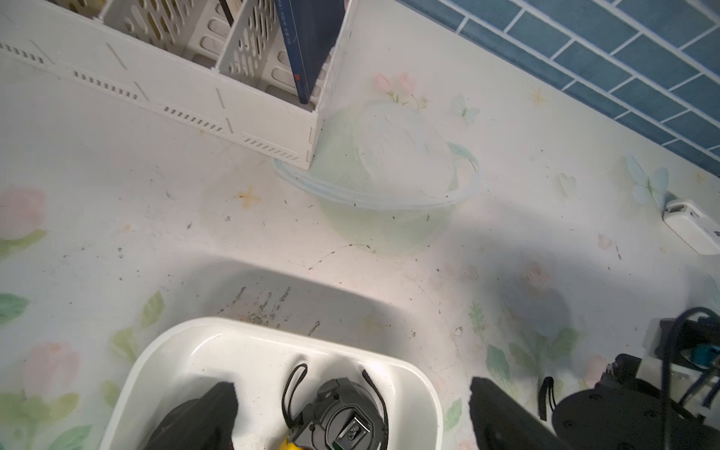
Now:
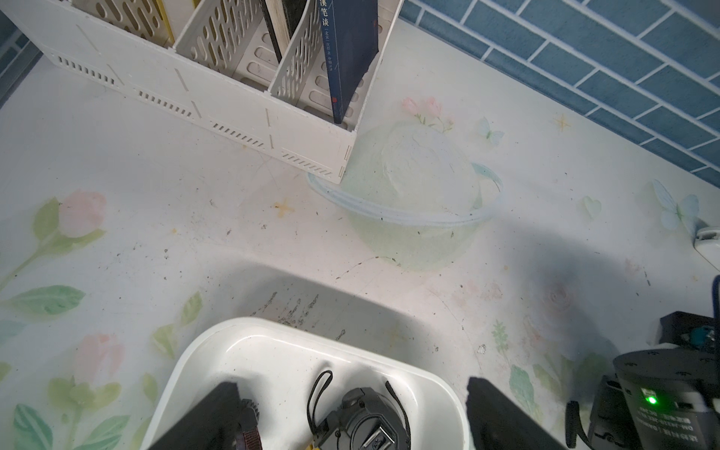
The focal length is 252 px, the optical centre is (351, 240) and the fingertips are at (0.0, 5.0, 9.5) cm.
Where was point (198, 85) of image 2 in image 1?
[137, 63]
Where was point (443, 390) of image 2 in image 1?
[418, 378]
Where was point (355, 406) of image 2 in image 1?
[329, 398]
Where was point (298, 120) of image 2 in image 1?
[253, 100]
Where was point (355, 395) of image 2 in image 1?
[330, 387]
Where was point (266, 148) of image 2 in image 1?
[225, 133]
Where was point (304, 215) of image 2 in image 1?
[271, 204]
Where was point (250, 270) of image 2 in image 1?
[215, 265]
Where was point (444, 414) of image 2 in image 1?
[421, 400]
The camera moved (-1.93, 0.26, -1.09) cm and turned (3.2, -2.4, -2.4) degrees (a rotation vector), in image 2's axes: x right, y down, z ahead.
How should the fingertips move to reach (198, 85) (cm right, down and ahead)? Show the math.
Match in image 1: (137, 63)
Lens distortion: small
Corrected for the turn = (137, 63) rotated by (-3.2, 2.4, 2.4) degrees = (168, 81)
Shift in x = 168 - 198 = -30 px
Pixels from centre = 168 - 351 = -183 px
Depth = (focal length * move right - pixels from centre * move ahead) / shift = (252 * (-1.93) - (-183) * (-1.09)) / (-30) = (-486.36 - 199.47) / (-30) = -685.83 / (-30) = 22.9 cm
Right of the camera ~ -13.9 cm
Down from the camera ~ -13.3 cm
Offset = (right, down, depth) - fingertips = (-13.9, -13.3, 22.9) - (0.0, 5.0, 9.5) = (-13.9, -18.3, 13.4) cm
Is that point where the fingertips would close? no
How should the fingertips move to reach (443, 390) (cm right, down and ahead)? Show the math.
Match in image 1: (418, 378)
Lens distortion: small
Corrected for the turn = (418, 378) rotated by (-3.2, 2.4, 2.4) degrees = (425, 402)
Shift in x = 425 - 443 = -18 px
Pixels from centre = 425 - 351 = 74 px
Depth = (focal length * move right - pixels from centre * move ahead) / shift = (252 * (-1.93) - 74 * (-1.09)) / (-18) = (-486.36 - (-80.66)) / (-18) = -405.7 / (-18) = 22.5 cm
Right of the camera ~ 8.2 cm
Down from the camera ~ 12.5 cm
Offset = (right, down, depth) - fingertips = (8.2, 12.5, 22.5) - (0.0, 5.0, 9.5) = (8.2, 7.5, 13.0) cm
Is that point where the fingertips would close? no
